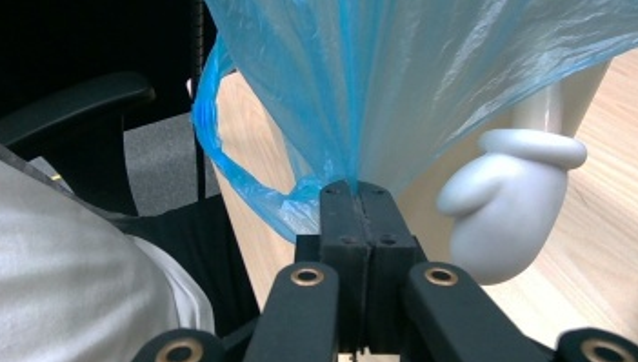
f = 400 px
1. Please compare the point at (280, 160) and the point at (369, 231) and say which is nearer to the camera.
the point at (369, 231)
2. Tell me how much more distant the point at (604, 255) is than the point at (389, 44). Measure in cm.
20.5 cm
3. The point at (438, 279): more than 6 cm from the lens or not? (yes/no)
yes
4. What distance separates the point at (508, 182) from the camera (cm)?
11.0 cm
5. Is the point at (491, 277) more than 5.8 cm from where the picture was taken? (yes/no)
yes
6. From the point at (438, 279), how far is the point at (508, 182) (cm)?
5.0 cm
